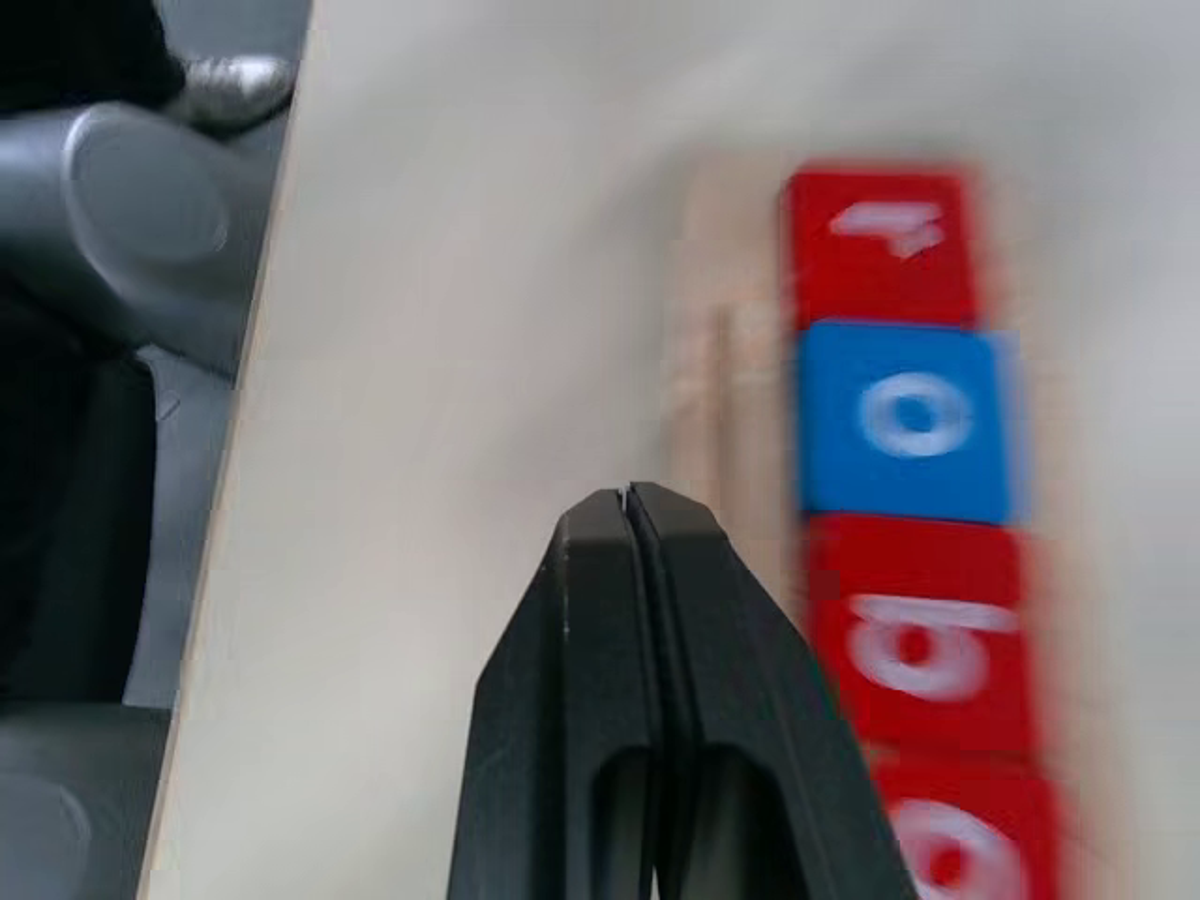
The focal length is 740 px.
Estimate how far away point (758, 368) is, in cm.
13.2
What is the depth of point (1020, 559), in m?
0.106
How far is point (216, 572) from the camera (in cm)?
13.9
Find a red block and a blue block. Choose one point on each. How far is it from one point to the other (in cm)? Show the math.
Red block: at (914, 599), depth ≈ 10.5 cm
Blue block: at (902, 435), depth ≈ 11.5 cm
Difference in the image plane ≈ 2.4 cm
Depth difference = 11.5 - 10.5 = 1.0 cm
Distance = √(difference in the image plane² + depth difference²) = √(2.4² + 1.0²) = 2.6 cm
